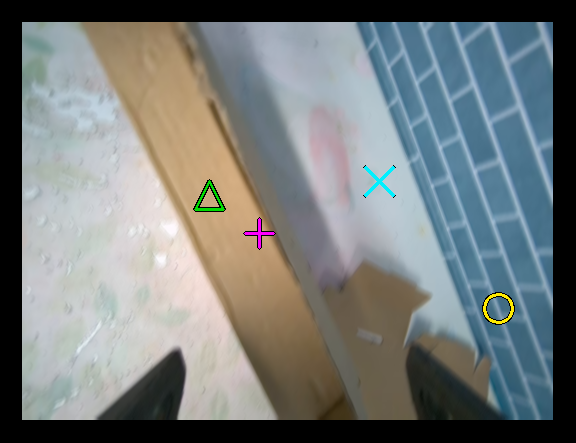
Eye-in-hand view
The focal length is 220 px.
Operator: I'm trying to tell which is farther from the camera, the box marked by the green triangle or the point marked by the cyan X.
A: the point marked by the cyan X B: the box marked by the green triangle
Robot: A
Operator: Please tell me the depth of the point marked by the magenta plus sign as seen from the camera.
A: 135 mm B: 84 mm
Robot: A
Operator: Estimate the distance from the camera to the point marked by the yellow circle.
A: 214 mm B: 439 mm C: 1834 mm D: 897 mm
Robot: B
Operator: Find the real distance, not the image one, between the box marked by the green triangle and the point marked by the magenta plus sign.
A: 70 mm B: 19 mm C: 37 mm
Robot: C
